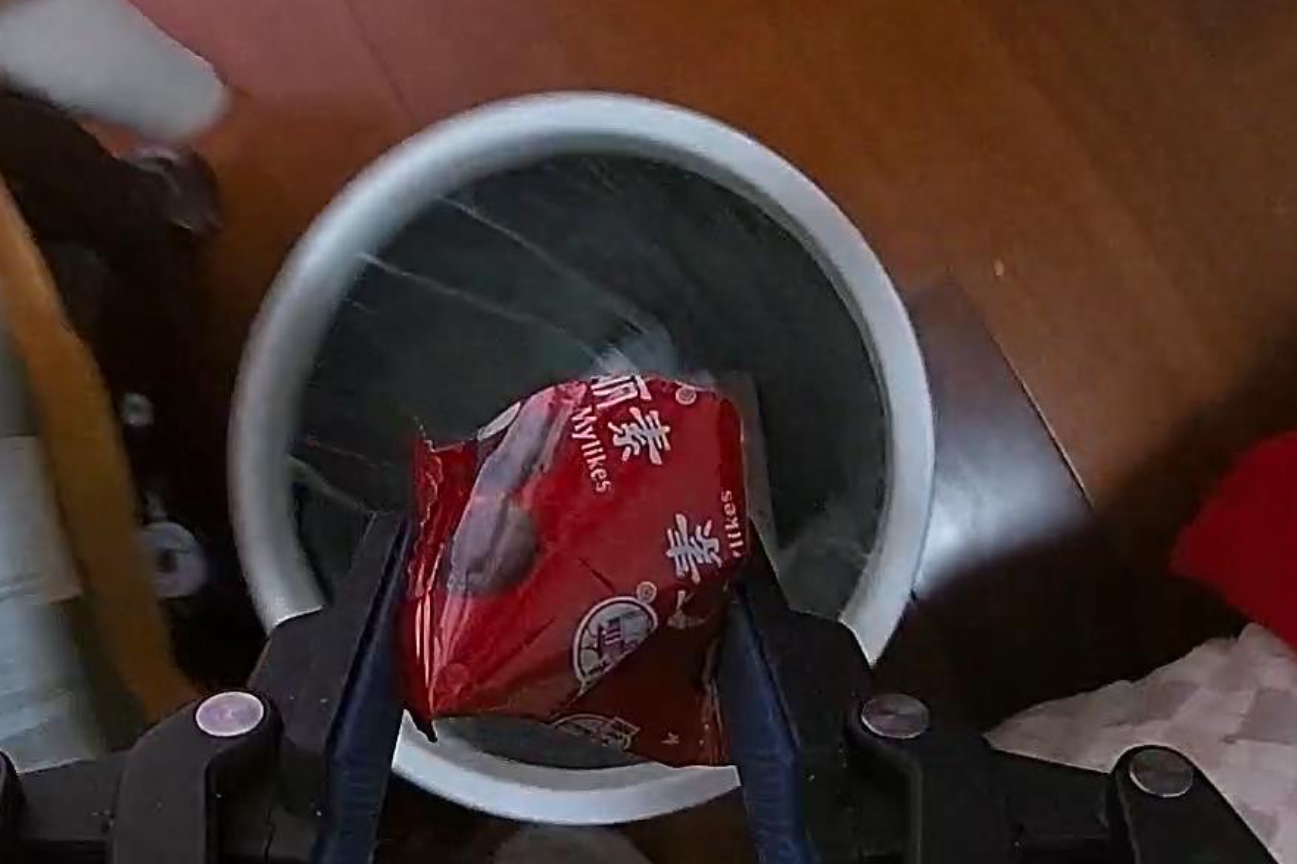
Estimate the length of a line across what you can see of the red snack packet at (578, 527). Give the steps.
Physical span ≈ 4.2 cm
Endpoints: (559, 727), (593, 378)
Apparent span = √((593 - 559)² + (727 - 378)²) = 351 px
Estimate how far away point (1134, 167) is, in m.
0.480
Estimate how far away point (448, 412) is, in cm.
43.2
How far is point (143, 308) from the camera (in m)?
0.654
